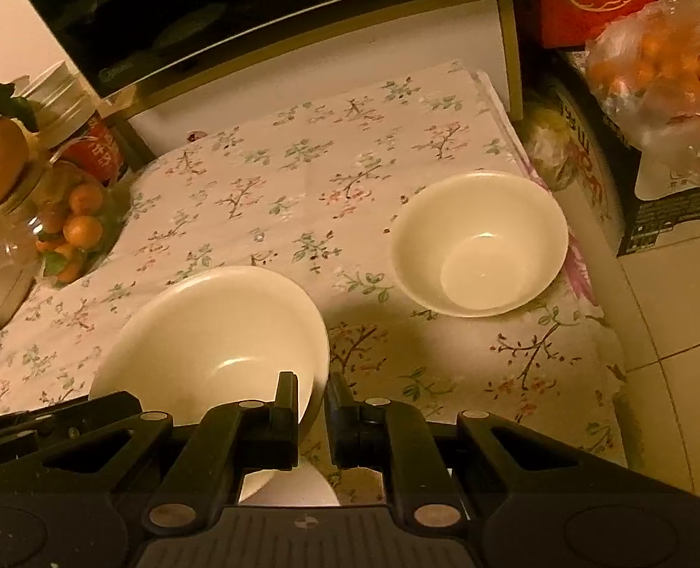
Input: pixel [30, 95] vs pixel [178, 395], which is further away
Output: pixel [30, 95]
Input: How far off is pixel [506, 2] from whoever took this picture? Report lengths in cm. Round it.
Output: 41 centimetres
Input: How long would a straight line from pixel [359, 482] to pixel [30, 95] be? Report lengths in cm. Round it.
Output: 50 centimetres
